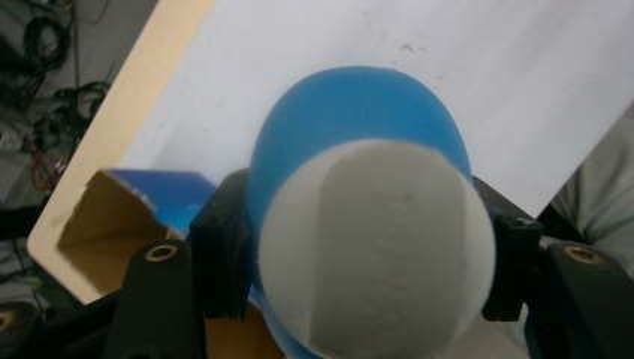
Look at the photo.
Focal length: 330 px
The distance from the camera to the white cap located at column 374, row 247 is 6.5 centimeters.
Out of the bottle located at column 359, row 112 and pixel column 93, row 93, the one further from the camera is pixel column 93, row 93.
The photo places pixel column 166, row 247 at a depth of 7.6 centimeters.
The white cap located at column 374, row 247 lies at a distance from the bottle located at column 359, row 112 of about 3.0 centimeters.
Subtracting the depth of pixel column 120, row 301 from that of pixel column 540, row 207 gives 31.7 centimeters.
